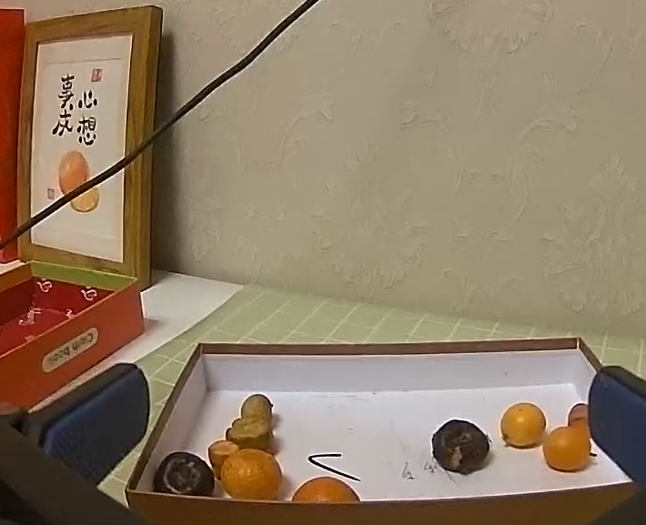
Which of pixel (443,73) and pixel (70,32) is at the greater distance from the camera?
Pixel (70,32) is the more distant one.
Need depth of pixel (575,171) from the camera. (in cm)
Approximately 63.7 centimetres.
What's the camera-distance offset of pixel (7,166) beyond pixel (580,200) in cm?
About 26.0 centimetres further away.
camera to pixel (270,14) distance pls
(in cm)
Estimated at 73.5 centimetres.
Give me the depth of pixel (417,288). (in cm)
I'd estimate 75.1 centimetres.
